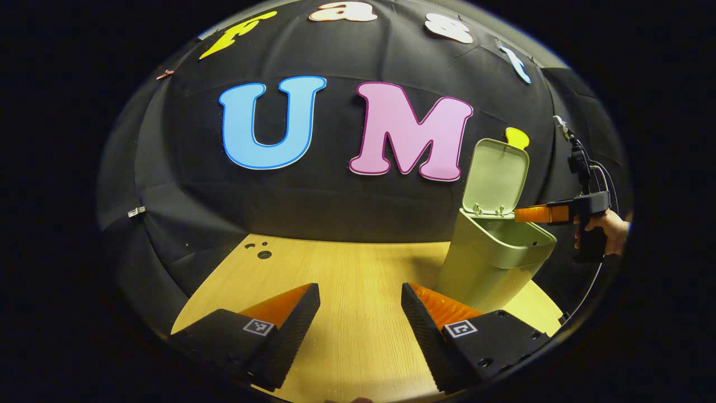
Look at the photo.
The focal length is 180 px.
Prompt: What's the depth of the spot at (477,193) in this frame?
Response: The depth is 352 mm.

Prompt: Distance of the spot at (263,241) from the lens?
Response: It's about 624 mm away.

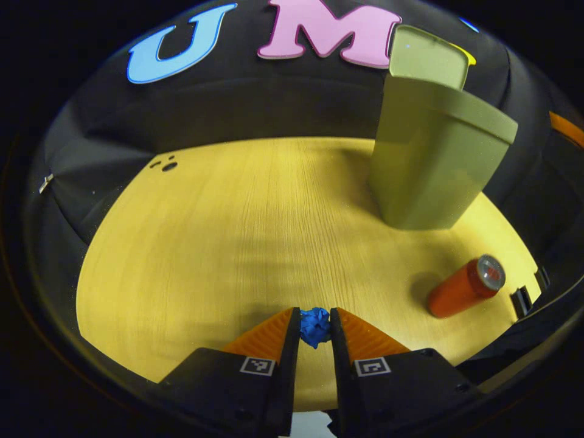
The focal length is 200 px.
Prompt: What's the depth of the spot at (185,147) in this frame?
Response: The depth is 560 mm.

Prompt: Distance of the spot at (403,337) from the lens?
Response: It's about 171 mm away.

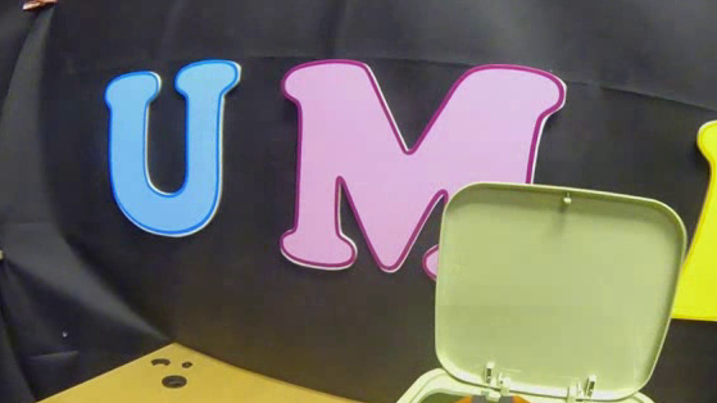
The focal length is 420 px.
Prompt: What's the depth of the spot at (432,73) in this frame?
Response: The depth is 438 mm.

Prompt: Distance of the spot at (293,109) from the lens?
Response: It's about 512 mm away.

